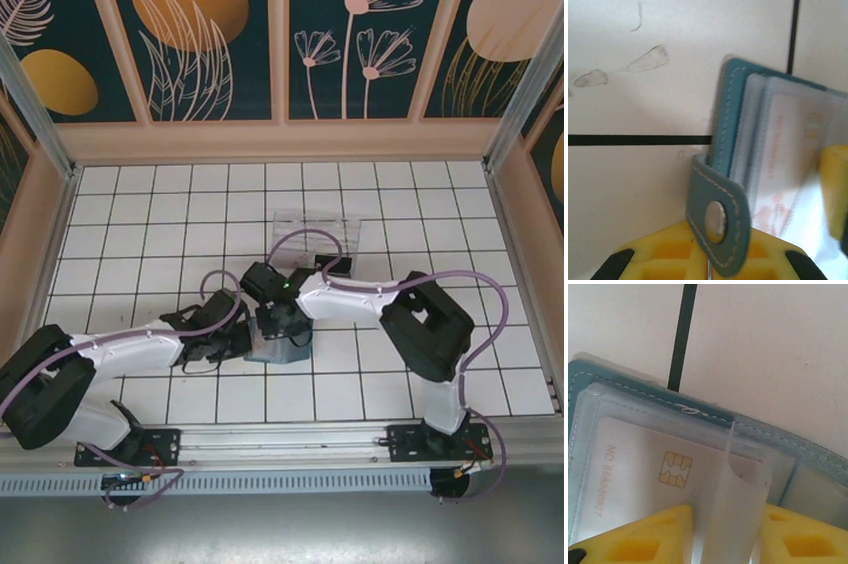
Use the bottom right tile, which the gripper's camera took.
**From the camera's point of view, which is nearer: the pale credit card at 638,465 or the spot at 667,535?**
the spot at 667,535

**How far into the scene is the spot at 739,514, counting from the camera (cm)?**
approximately 8.2 cm

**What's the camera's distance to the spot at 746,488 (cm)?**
approximately 8.0 cm

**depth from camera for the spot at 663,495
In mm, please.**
approximately 94 mm

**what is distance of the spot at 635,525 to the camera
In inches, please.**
approximately 3.0 in

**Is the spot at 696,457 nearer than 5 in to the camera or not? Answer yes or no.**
yes

